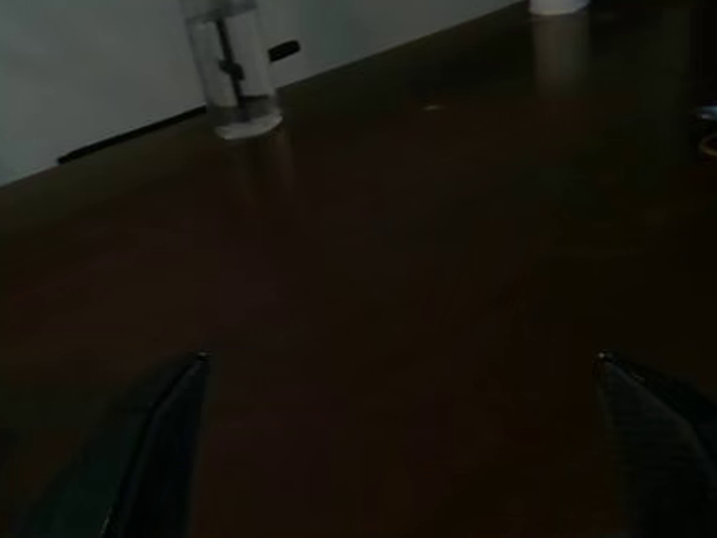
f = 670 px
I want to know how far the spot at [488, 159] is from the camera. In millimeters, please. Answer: It's roughly 465 millimeters from the lens.
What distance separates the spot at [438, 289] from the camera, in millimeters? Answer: The depth is 331 millimeters.
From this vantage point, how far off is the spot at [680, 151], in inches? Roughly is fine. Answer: Approximately 16 inches.
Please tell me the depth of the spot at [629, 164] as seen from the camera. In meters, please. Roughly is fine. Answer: Approximately 0.41 meters.
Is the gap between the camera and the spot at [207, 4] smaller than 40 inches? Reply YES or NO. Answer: YES.
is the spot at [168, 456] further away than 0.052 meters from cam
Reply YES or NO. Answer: YES.
